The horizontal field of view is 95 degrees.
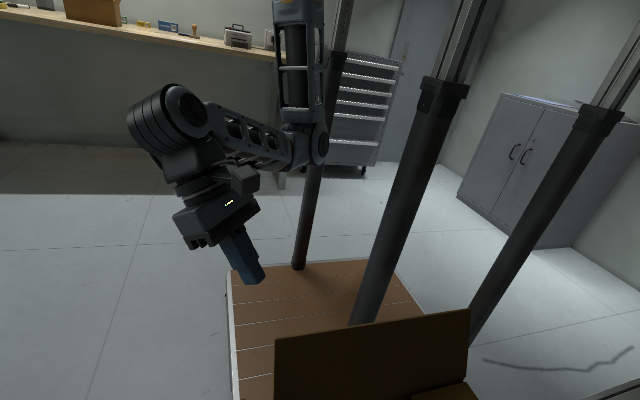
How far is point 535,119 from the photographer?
1.978m

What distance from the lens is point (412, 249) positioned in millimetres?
1803

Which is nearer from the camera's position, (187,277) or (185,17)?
(187,277)

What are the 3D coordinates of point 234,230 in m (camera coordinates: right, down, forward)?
(-0.108, 0.039, 0.374)

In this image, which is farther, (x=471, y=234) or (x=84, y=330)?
(x=471, y=234)

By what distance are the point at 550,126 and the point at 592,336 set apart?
1.228m

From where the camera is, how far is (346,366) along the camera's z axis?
225 mm

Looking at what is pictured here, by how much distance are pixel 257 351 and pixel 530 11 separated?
10.503 ft

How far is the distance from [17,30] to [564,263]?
379.6cm

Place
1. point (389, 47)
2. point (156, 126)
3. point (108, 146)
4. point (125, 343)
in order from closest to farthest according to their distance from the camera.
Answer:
1. point (156, 126)
2. point (125, 343)
3. point (108, 146)
4. point (389, 47)

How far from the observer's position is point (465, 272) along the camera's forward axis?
1.693m

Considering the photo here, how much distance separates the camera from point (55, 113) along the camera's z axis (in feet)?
6.900

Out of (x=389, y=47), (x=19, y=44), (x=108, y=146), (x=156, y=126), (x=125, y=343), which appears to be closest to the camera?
(x=156, y=126)

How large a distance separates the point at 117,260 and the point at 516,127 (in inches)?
100.31

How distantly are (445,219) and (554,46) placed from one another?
5.207 feet

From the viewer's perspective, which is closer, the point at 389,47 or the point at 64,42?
the point at 64,42

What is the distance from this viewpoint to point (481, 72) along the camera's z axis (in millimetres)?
2903

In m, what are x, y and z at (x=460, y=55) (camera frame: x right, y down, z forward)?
(0.206, -0.212, 0.436)

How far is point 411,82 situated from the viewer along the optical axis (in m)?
2.766

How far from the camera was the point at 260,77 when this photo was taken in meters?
2.384

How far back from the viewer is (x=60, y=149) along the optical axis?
213.3cm

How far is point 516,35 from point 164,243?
3.166 metres

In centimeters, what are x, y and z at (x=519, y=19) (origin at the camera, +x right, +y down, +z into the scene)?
(171.2, -154.9, 254.5)
